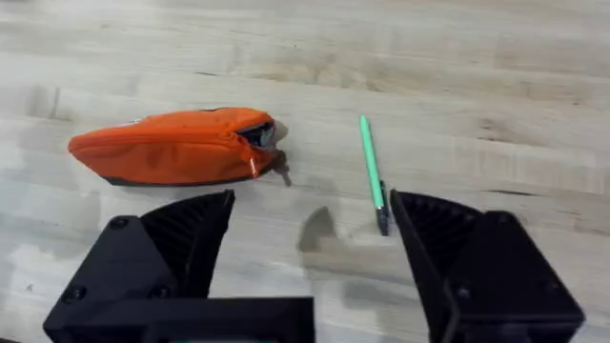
the bag depth (from camera) (centimeters) = 36.3
object length the bag (centimeters) = 21.8
the green pen depth estimate (centimeters) = 40.6
spatial distance the green pen seen at x=377, y=191 to the bag seen at x=204, y=147 (centimeters) = 20.0
